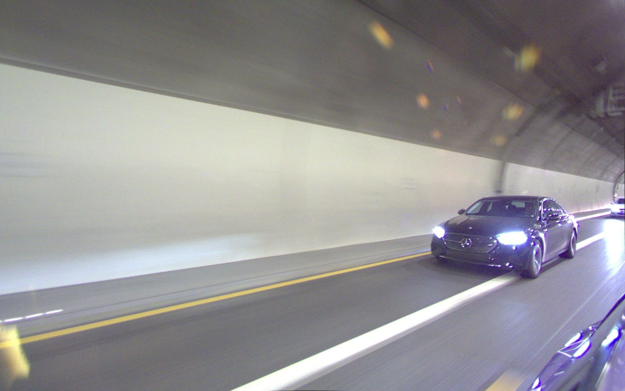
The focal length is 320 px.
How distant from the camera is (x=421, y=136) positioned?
10794 millimetres

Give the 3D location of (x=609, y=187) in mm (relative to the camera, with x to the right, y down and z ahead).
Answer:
(34722, -441, 37274)

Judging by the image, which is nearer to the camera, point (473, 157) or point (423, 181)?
point (423, 181)

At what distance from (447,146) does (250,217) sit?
8.58 m

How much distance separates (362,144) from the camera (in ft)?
29.9

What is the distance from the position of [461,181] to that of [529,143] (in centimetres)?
684

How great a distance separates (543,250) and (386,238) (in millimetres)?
4069

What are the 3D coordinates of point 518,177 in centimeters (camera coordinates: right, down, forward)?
(1144, -73, 1756)

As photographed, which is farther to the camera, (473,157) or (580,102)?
(580,102)

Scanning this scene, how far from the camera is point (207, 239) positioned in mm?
6119

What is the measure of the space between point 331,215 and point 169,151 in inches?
166

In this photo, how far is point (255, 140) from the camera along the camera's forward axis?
6.98 m

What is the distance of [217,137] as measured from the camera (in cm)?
644

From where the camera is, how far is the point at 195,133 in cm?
613

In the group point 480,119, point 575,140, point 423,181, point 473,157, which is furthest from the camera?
point 575,140

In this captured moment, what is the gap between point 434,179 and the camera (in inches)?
470

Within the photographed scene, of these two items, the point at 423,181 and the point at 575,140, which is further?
the point at 575,140

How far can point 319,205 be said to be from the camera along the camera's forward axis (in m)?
8.21

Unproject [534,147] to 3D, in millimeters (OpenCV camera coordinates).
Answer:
(12450, -2333, 17750)

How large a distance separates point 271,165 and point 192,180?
6.11 feet

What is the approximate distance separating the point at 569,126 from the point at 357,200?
56.3ft

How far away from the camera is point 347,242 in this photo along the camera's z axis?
27.7 ft

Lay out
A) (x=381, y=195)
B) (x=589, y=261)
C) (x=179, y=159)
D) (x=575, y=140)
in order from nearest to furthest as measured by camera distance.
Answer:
(x=179, y=159) → (x=589, y=261) → (x=381, y=195) → (x=575, y=140)
